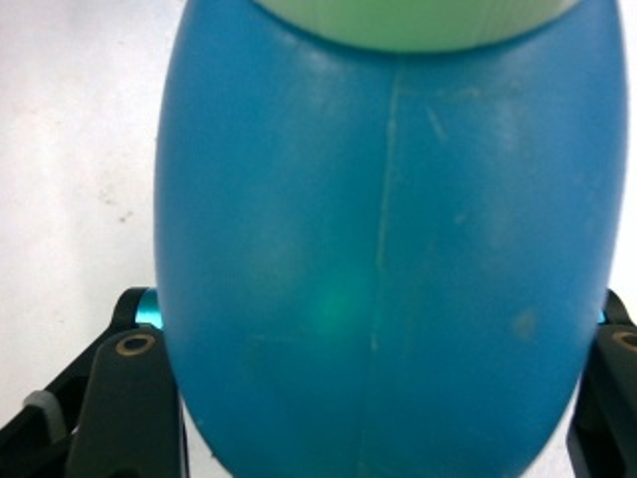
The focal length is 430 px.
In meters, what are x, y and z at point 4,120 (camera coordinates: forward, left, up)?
(0.257, 0.191, 0.072)

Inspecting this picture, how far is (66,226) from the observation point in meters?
0.226

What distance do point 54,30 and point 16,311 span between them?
0.638 ft

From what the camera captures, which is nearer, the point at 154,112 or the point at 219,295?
the point at 219,295

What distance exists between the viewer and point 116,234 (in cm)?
22.3

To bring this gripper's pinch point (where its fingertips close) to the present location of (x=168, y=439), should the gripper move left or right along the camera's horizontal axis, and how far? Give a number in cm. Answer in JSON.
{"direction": "left", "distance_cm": 2.6}

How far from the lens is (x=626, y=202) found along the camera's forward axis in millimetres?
222

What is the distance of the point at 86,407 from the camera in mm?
60

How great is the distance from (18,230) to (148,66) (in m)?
0.125

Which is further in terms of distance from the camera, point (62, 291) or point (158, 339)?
point (62, 291)

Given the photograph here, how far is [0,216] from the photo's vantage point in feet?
0.755

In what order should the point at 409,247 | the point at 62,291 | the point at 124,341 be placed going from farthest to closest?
the point at 62,291 > the point at 124,341 > the point at 409,247

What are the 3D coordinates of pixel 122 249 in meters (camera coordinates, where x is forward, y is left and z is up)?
(0.220, 0.101, -0.006)

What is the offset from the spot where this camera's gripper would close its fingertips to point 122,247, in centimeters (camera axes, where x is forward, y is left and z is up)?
(10.8, 10.8, 0.4)

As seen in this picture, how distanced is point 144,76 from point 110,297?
0.467 ft

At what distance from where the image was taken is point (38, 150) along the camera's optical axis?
0.247 metres

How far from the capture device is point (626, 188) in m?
0.226

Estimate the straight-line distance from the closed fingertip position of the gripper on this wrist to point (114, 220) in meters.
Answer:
0.163

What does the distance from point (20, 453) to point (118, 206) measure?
189 mm

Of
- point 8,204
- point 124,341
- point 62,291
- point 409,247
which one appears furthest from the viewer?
point 8,204

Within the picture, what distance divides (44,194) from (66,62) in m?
0.098

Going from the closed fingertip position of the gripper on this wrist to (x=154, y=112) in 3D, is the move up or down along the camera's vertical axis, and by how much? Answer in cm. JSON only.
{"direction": "up", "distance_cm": 8.4}

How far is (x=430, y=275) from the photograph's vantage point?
53 millimetres

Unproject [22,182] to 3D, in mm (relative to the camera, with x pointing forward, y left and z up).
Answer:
(239, 167, 32)

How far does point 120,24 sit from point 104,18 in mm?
14

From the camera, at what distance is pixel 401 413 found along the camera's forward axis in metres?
0.056

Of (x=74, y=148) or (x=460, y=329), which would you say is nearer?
(x=460, y=329)
